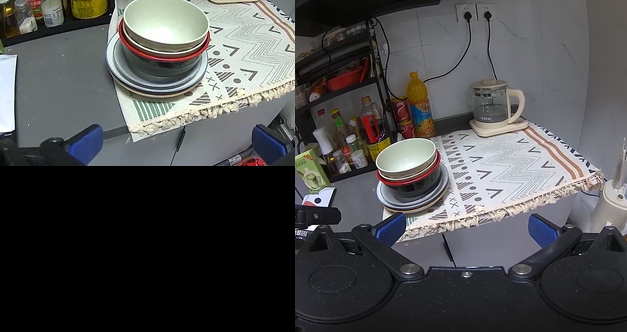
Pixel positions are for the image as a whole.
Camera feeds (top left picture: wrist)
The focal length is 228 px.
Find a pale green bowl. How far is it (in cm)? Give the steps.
Position in the image: (166, 20)
Edges: (124, 21), (209, 26)
Size in the image = sqrt((209 - 124)^2 + (26 - 21)^2) = 85 px
Real size: about 15.0 cm
Depth = focal length * real size / size in the image = 228 * 15.0 / 85 = 40.2 cm
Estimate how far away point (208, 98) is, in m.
0.436
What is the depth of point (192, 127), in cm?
53.5
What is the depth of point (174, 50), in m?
0.349
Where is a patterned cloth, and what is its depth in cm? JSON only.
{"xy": [257, 38], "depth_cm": 60.1}
